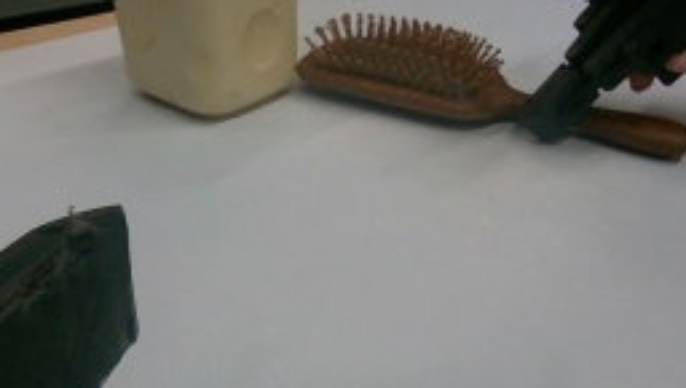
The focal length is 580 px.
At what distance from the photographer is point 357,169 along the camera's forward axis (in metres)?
0.300

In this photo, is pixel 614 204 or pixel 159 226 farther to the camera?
pixel 614 204

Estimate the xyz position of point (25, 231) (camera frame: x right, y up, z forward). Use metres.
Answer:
(-0.131, -0.016, 0.244)

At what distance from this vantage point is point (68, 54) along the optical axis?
41.2 centimetres

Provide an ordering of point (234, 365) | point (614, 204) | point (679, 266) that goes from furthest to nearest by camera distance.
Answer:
point (614, 204) → point (679, 266) → point (234, 365)

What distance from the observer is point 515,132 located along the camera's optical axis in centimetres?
34.5

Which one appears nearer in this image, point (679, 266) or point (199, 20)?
point (679, 266)

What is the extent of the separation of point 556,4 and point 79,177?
50.8 cm

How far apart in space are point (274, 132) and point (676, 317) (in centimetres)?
21.6

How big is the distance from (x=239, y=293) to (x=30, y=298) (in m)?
0.152

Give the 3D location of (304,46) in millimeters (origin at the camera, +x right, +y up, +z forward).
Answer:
(-29, 111, 445)

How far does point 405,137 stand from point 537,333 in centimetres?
15.4

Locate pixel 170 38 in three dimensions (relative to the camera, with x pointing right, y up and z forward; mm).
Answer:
(-91, 82, 312)

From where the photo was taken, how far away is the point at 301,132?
0.331 metres

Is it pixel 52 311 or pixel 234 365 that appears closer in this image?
pixel 52 311

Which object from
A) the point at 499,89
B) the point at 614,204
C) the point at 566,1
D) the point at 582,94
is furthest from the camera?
the point at 566,1

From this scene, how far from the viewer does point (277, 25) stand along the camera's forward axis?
0.335 m

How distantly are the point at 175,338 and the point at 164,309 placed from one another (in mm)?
15

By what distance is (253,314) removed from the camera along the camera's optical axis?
0.210 m

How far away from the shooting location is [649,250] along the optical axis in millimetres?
253

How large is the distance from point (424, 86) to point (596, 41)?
3.85 inches

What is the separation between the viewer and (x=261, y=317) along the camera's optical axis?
209mm

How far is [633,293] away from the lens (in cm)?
22.9
